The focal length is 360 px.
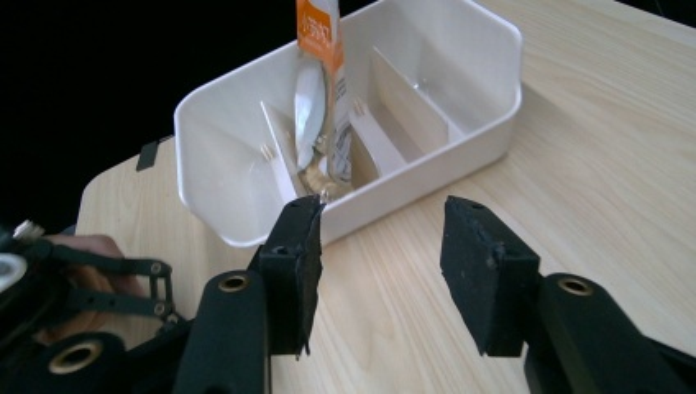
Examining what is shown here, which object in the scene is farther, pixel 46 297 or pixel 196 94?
pixel 196 94

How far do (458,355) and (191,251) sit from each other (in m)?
0.24

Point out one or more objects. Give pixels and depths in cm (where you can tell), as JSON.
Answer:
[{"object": "orange-and-white packet", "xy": [324, 74], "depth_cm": 24.2}, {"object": "white divided bin", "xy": [483, 123]}]

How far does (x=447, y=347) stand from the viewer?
0.21 m

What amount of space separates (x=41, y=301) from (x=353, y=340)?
0.561 ft

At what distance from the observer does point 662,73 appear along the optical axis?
28.2 cm

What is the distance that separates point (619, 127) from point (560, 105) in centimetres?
4.6

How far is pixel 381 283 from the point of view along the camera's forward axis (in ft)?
0.80

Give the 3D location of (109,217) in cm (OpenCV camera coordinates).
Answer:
(-25.7, 2.2, 38.2)

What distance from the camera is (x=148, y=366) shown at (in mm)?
62

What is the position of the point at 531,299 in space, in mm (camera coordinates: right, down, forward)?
(37, 21, 72)

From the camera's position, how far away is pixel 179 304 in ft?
0.94

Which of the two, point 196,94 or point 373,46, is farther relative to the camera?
point 373,46

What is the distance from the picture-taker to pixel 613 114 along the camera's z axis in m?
0.27

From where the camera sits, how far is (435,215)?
0.26 metres

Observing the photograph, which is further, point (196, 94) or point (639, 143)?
point (196, 94)

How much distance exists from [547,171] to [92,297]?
30.0 cm

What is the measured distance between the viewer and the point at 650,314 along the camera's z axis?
7.34 inches
